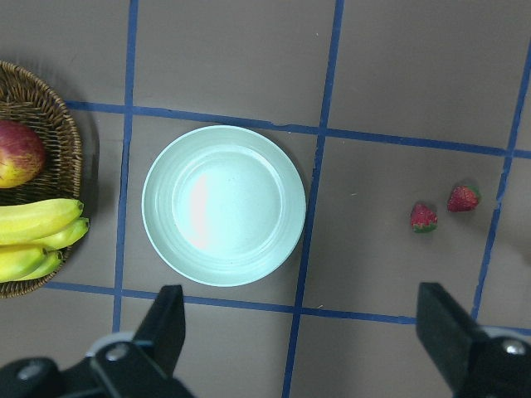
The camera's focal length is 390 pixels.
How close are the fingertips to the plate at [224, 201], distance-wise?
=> 33.2 centimeters.
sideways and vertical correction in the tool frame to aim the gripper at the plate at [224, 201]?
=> 7.8 centimeters to the left / 3.2 centimeters down.
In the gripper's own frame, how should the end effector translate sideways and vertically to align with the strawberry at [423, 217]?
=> 16.5 centimeters to the right / 5.0 centimeters down.
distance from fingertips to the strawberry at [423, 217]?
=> 35.7 centimeters.
